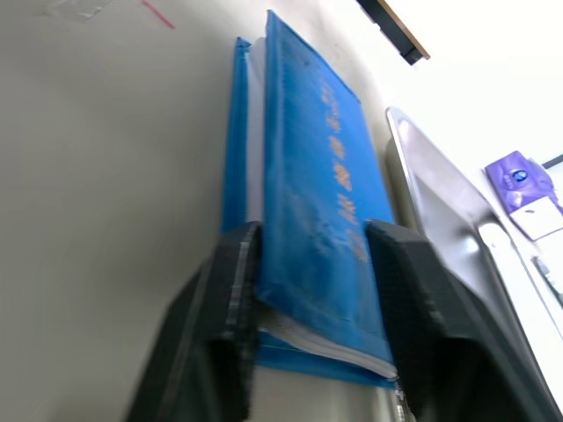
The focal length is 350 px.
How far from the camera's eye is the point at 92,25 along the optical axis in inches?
4.69

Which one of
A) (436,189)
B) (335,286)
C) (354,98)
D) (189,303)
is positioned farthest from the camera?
(436,189)

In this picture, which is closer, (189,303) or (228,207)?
(189,303)

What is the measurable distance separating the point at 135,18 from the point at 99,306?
4.67 inches

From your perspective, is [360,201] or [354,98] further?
[354,98]

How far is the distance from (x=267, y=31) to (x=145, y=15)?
0.05 metres

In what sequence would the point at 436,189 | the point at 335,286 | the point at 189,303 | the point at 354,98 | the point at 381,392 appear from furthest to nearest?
the point at 436,189 → the point at 354,98 → the point at 381,392 → the point at 335,286 → the point at 189,303

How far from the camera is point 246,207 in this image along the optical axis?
11.5 centimetres

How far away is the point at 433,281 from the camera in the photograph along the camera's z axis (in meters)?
0.07

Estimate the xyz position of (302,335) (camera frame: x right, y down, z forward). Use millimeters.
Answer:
(5, 33, 90)

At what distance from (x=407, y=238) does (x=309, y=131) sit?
7.0 centimetres

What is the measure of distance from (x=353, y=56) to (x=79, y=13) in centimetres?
28.7

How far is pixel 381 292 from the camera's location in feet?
0.27

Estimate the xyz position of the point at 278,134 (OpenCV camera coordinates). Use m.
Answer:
(-0.002, -0.025, 0.119)

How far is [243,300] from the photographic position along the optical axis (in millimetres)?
64

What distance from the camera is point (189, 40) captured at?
159 millimetres

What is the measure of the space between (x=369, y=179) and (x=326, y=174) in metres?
0.04

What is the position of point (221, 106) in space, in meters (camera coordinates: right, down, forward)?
(-0.027, -0.044, 0.149)

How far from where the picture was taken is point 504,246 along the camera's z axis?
341 mm

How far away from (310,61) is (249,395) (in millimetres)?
158

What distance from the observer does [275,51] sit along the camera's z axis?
0.15 metres

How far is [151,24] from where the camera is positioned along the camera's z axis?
145mm

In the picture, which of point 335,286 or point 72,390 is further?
point 335,286
